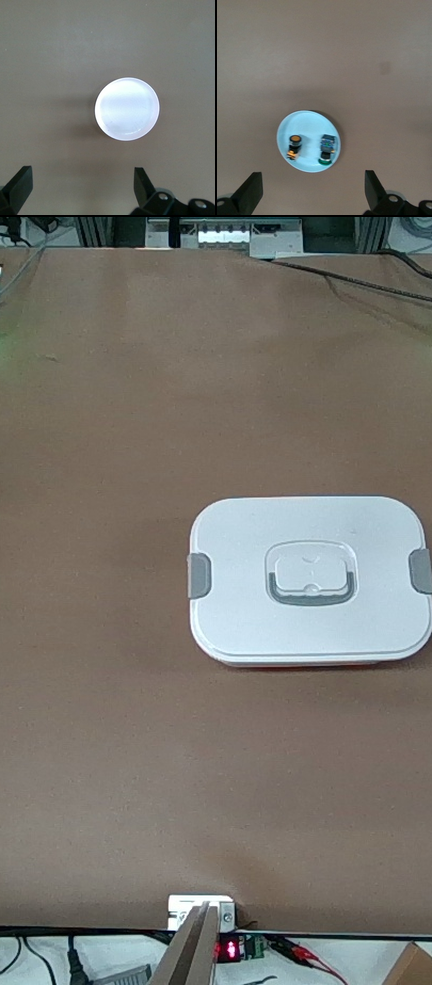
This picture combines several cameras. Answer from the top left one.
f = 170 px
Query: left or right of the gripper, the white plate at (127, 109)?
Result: right
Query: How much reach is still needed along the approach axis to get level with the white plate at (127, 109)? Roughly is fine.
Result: 14in
